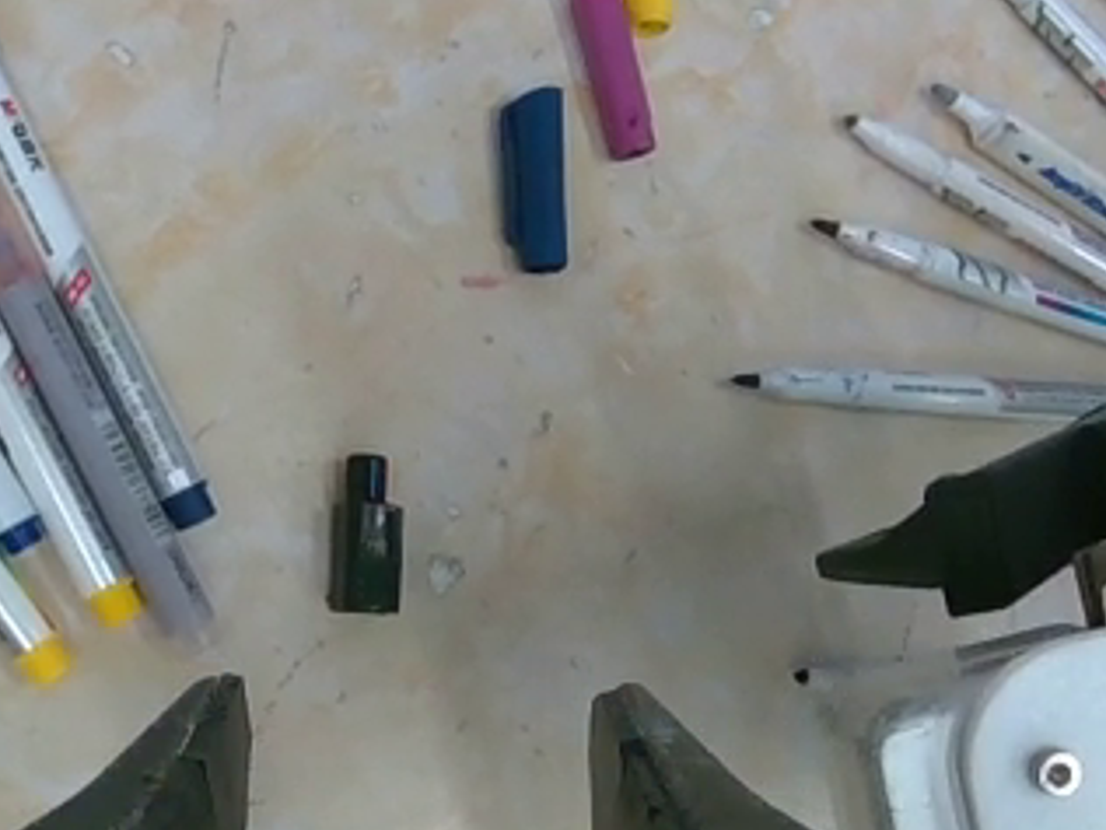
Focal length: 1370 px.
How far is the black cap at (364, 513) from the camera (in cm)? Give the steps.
Actual span ≈ 3.3 cm
Edges: (364, 453), (364, 611)
Span in the image = 611 - 453 = 158 px
Depth = focal length * actual span / span in the image = 1370 * 3.3 / 158 = 28.6 cm
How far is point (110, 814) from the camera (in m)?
0.105
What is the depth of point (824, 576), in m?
0.321
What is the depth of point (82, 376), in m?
0.265
